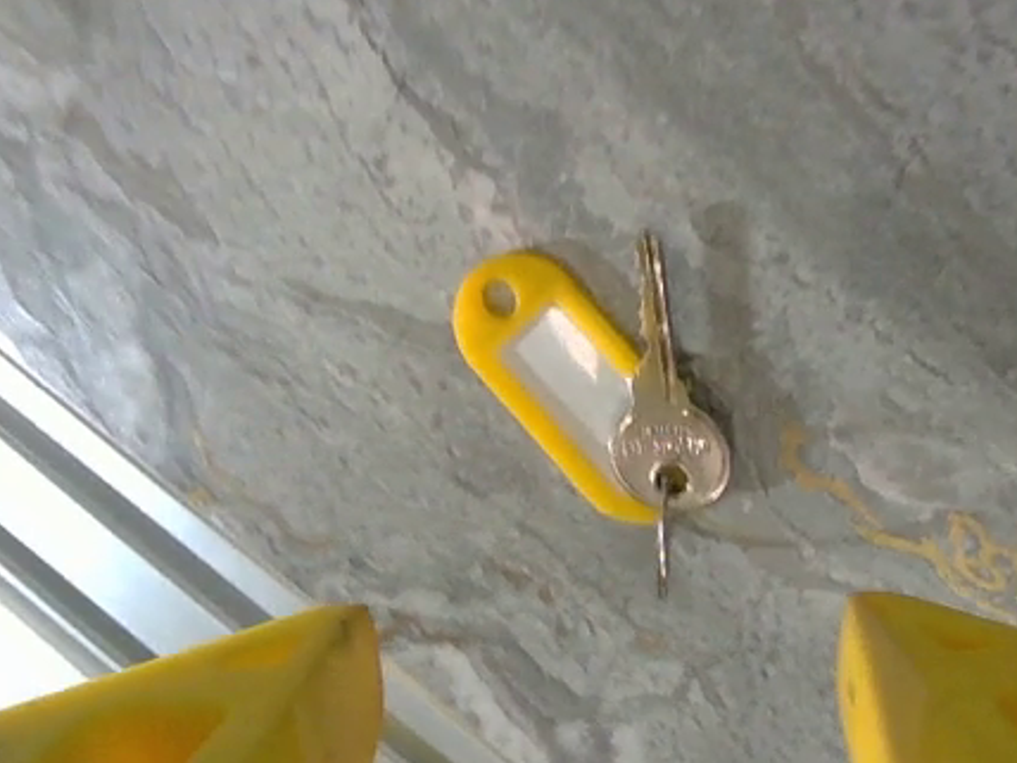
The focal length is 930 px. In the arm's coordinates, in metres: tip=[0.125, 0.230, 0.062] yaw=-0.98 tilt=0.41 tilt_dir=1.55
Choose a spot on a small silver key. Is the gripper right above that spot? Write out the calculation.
Small silver key: at (673, 459)
Going straight down, the gripper lands at: (712, 470)
Error right in the picture: about -0.005 m
Error up in the picture: about 0.001 m
Picture right, in the arm's axes = (cos(yaw), sin(yaw)) = (cos(-0.98), sin(-0.98)) = (0.557, -0.830)
Picture up, in the arm's axes = (-sin(yaw), cos(yaw)) = (0.830, 0.557)
Move = error right * picture right + error up * picture up = -0.005 * (0.557, -0.830) + 0.001 * (0.830, 0.557) = (-0.002, 0.005) m
Target = tip + move = (0.125, 0.230) + (-0.002, 0.005) = (0.123, 0.235) m
Distance to move = sqrt((-0.002)^2 + 0.005^2) = 0.005 m
Lined up (within 0.02 m)? 0.005 < 0.02, so yes
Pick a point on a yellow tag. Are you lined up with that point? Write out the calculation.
Yellow tag: at (552, 357)
Going straight down, the gripper lands at: (712, 470)
Error right in the picture: about -0.025 m
Error up in the picture: about 0.014 m
Picture right, in the arm's axes = (cos(yaw), sin(yaw)) = (cos(-0.98), sin(-0.98)) = (0.557, -0.830)
Picture up, in the arm's axes = (-sin(yaw), cos(yaw)) = (0.830, 0.557)
Move = error right * picture right + error up * picture up = -0.025 * (0.557, -0.830) + 0.014 * (0.830, 0.557) = (-0.002, 0.029) m
Target = tip + move = (0.125, 0.230) + (-0.002, 0.029) = (0.123, 0.259) m
Distance to move = sqrt((-0.002)^2 + 0.029^2) = 0.029 m
Lined up (within 0.02 m)? 0.029 >= 0.02, so no
